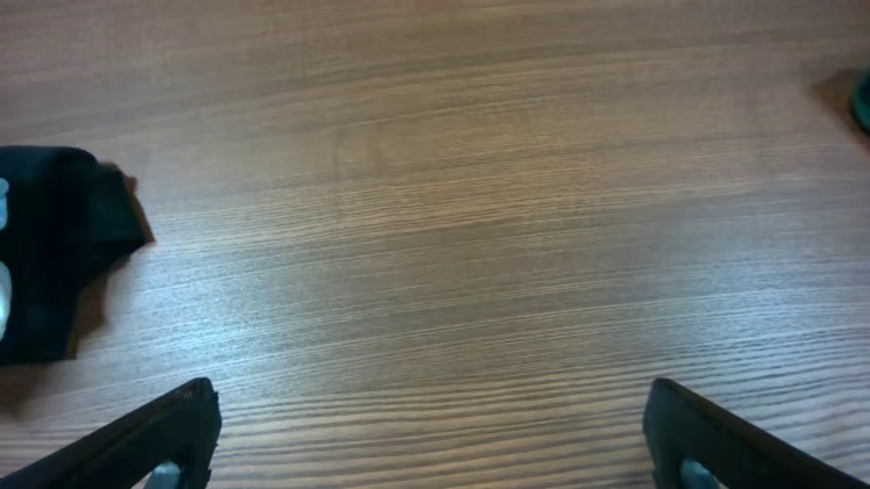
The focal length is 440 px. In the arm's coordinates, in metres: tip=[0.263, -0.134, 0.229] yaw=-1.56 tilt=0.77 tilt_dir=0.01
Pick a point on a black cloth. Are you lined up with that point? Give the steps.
Black cloth: at (74, 230)
Where the gripper would land, going straight down: (430, 392)
Error right in the picture ≈ -0.267 m
Error up in the picture ≈ 0.110 m
Picture right, in the arm's axes = (cos(yaw), sin(yaw)) = (cos(-1.56), sin(-1.56)) = (0.011, -1.000)
Picture up, in the arm's axes = (-sin(yaw), cos(yaw)) = (1.000, 0.011)
Move = error right * picture right + error up * picture up = -0.267 * (0.011, -1.000) + 0.110 * (1.000, 0.011) = (0.107, 0.268) m
Goal = tip + move = (0.263, -0.134) + (0.107, 0.268) = (0.370, 0.134) m
Distance to move = sqrt(0.107^2 + 0.268^2) = 0.289 m
Lined up (within 0.02 m)? 0.289 >= 0.02, so no
